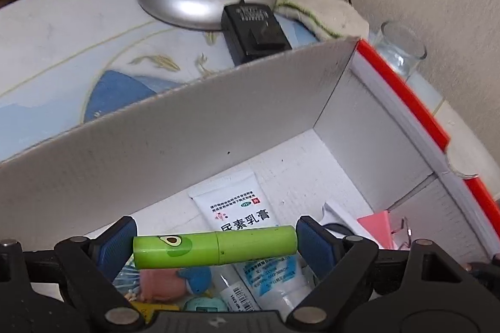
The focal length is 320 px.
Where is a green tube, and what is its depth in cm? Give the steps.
Location: (220, 247)
Edge pixels: (214, 231), (216, 265)
Size in pixels = sqrt((216 - 214)^2 + (265 - 231)^2) = 34 px
Real size: about 1.5 cm
Distance from the camera = focal length * real size / size in pixels = 320 * 1.5 / 34 = 14.1 cm
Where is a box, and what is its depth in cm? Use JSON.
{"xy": [322, 121], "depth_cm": 27.2}
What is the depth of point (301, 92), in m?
0.220
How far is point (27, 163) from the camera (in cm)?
13.1
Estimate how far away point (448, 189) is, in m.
0.170
